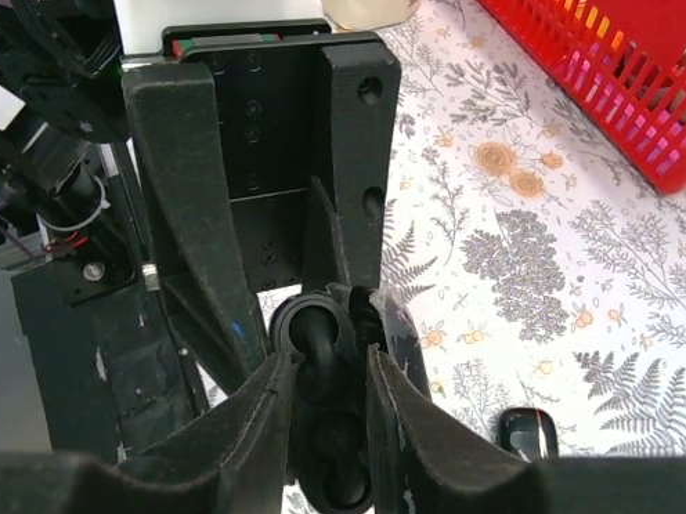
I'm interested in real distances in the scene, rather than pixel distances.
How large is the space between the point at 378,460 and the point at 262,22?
0.123 m

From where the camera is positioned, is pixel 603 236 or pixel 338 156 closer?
pixel 338 156

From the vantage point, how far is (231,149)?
16.7 cm

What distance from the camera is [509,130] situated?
56.0 cm

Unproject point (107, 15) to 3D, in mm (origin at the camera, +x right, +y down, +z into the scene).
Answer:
(-86, -88, 202)

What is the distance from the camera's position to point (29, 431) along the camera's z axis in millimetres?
437

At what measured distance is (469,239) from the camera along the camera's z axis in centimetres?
50.5

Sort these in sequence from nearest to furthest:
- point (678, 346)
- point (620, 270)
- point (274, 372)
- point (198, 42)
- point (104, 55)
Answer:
point (274, 372) < point (198, 42) < point (104, 55) < point (678, 346) < point (620, 270)

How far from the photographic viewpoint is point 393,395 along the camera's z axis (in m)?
0.106

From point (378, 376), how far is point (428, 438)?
1.43 inches

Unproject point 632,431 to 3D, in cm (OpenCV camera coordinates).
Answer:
(23.0, 13.9, 42.3)

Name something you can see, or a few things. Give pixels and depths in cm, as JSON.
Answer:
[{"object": "black earbud", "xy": [324, 348], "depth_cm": 15.6}]

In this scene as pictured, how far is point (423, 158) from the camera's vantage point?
54.8cm

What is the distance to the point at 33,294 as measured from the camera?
1.622 ft

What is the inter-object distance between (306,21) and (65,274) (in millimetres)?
422

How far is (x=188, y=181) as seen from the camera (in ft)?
0.476

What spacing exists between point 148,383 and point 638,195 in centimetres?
48.0

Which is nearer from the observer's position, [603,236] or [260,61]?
[260,61]
